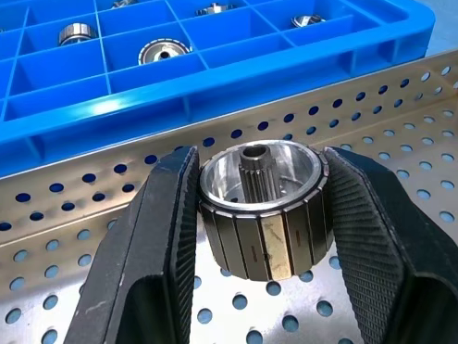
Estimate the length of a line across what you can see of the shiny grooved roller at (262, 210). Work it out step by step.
Actual span: about 2.9 cm
Edges: (203, 214), (328, 207)
Apparent span = sqrt((328 - 203)^2 + (214 - 207)^2) = 125 px
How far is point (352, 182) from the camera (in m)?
0.076
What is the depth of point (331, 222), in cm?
8.9
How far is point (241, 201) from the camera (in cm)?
9.0
